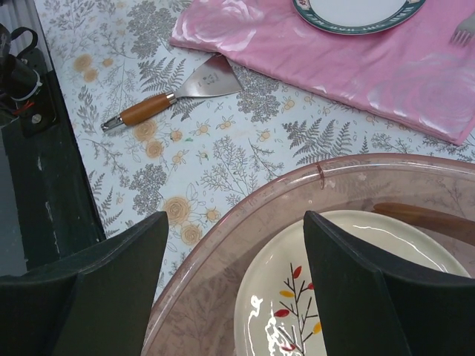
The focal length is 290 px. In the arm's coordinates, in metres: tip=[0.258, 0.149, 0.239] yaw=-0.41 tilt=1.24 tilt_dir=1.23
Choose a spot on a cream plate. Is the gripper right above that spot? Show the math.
Cream plate: at (276, 293)
Where the gripper would land: (266, 253)
Gap right in the image: about 0.008 m
Gap up in the image: about -0.037 m
Image right, in the arm's axes = (cos(yaw), sin(yaw)) = (cos(-0.41), sin(-0.41)) = (0.917, -0.399)
Image up, in the arm's axes = (-sin(yaw), cos(yaw)) = (0.399, 0.917)
Move = gap right * image right + gap up * image up = 0.008 * (0.917, -0.399) + (-0.037) * (0.399, 0.917) = (-0.007, -0.037) m
Goal = tip + move = (0.258, 0.149) + (-0.007, -0.037) = (0.251, 0.112) m
Distance to move = sqrt((-0.007)^2 + (-0.037)^2) = 0.038 m
Lined up (within 0.02 m)? 0.038 >= 0.02, so no
